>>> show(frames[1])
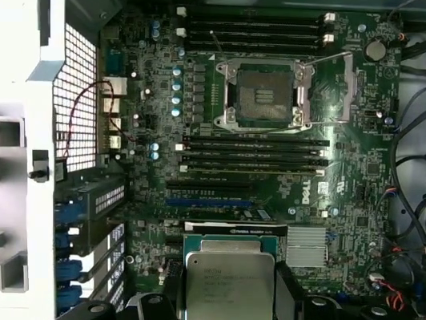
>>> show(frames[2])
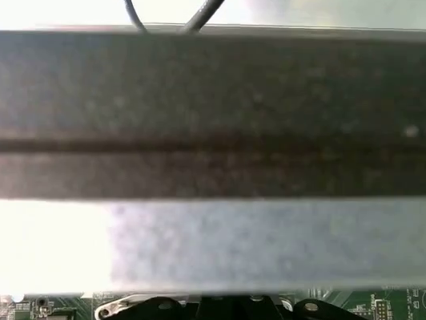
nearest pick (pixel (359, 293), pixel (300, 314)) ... Pixel (300, 314).
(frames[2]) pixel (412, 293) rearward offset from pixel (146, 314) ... 7.6 centimeters.
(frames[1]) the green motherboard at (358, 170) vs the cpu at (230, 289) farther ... The green motherboard.
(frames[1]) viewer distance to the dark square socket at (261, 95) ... 33.4 centimeters.
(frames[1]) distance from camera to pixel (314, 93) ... 33.7 centimeters.
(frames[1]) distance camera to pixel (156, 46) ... 33.3 centimeters.
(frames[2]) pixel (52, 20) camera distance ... 21.5 centimeters.
